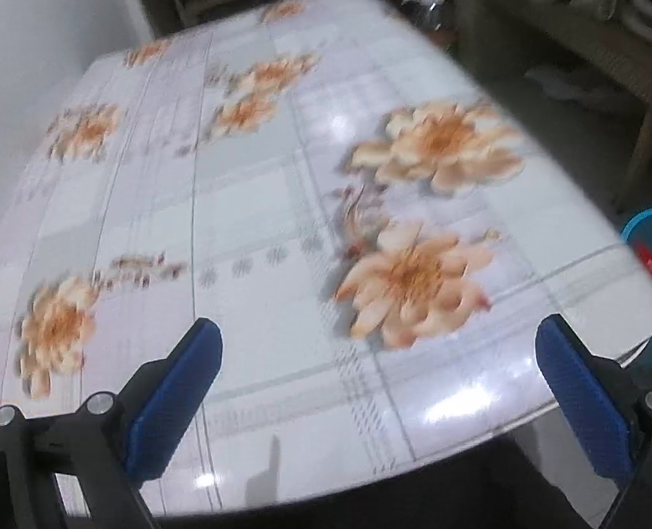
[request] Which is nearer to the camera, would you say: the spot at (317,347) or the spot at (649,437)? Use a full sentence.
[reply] Of the spot at (317,347) and the spot at (649,437), nearest the camera position is the spot at (649,437).
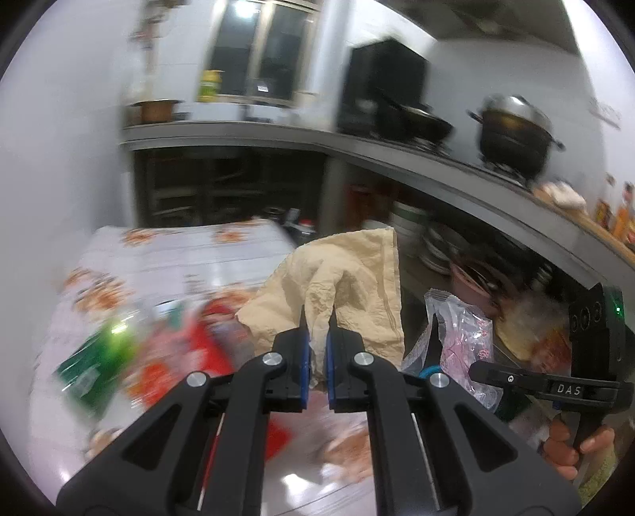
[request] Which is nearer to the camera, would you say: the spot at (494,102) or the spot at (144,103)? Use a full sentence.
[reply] Of the spot at (494,102) and the spot at (144,103), nearest the camera position is the spot at (494,102).
